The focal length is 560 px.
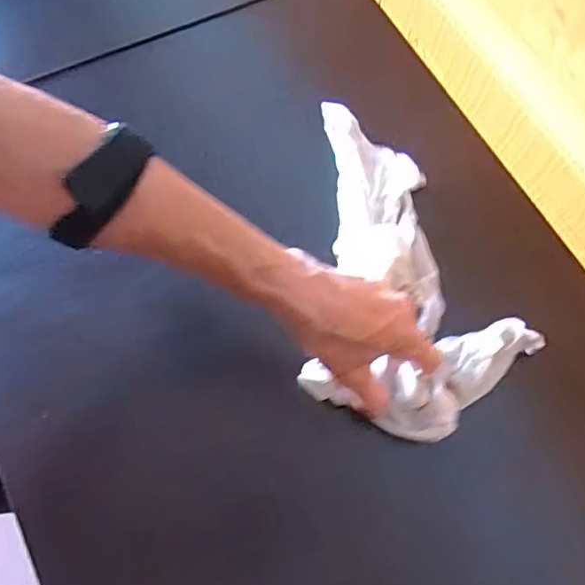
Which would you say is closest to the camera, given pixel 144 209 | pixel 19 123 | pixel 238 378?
pixel 19 123

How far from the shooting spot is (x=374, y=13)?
2.020ft

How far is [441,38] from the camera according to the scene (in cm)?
55.0

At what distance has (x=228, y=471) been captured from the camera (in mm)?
621

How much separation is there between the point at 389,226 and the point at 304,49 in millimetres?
281

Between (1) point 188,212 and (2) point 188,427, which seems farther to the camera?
(2) point 188,427

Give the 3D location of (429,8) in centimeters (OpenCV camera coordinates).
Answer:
(13.5, -27.9, 54.9)

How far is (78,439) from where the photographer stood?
598mm

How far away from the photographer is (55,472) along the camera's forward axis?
23.65 inches

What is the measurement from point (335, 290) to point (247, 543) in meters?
0.385

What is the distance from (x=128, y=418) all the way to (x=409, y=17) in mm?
515

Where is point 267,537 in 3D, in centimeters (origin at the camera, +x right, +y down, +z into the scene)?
(-2.8, 26.7, 61.0)

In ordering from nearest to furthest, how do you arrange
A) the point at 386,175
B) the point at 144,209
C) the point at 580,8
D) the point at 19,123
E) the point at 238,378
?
1. the point at 19,123
2. the point at 144,209
3. the point at 580,8
4. the point at 386,175
5. the point at 238,378

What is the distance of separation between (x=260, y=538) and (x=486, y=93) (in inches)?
20.11

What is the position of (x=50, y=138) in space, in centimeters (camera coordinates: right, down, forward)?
(-11.7, -7.4, 27.0)

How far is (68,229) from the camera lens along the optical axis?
0.969ft

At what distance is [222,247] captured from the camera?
0.319 metres

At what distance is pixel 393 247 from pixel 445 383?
0.375ft

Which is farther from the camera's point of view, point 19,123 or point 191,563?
point 191,563

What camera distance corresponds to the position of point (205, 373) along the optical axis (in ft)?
1.910

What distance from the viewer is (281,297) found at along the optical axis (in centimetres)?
32.9

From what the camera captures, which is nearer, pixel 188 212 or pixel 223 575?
pixel 188 212

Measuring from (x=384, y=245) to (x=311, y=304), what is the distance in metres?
0.142
